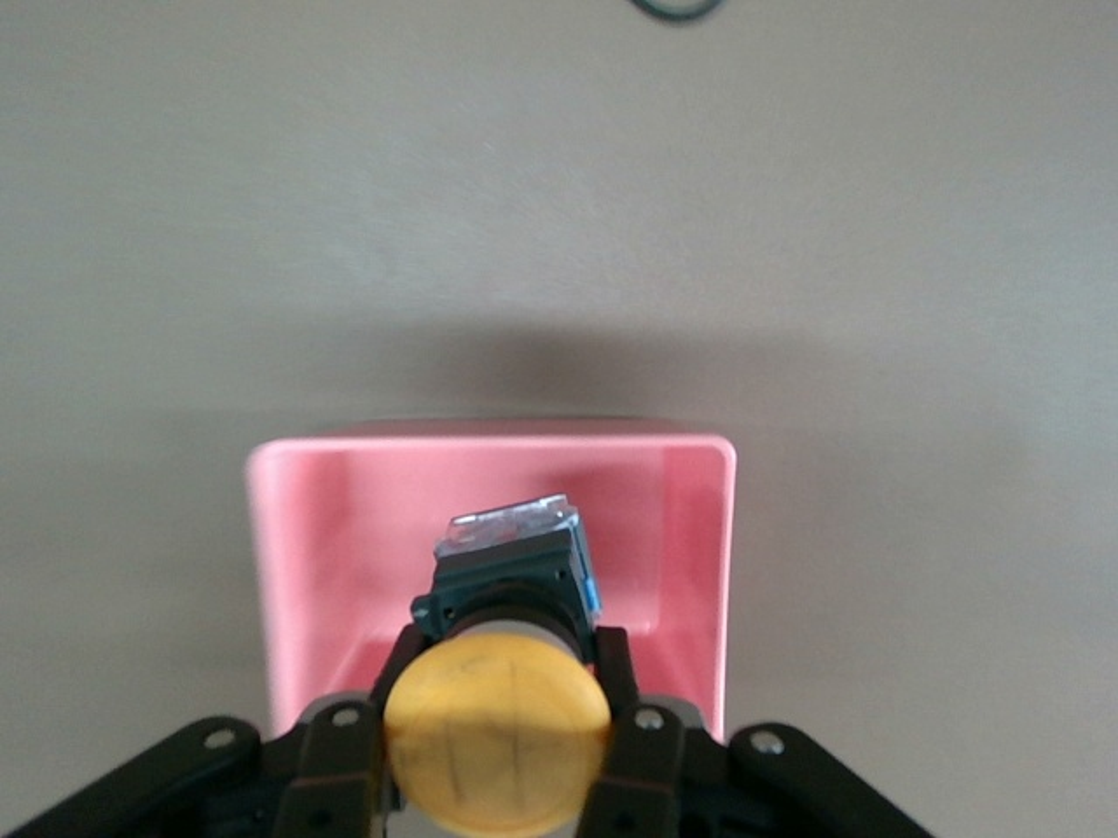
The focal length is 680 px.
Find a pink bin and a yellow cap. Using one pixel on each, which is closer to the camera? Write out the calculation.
Pink bin: pixel (355, 505), depth ≈ 27.2 cm
Yellow cap: pixel (495, 716), depth ≈ 11.2 cm
Depths: 11.2 < 27.2
Answer: yellow cap
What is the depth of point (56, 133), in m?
0.245
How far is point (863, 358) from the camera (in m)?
0.275
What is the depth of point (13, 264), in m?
0.252
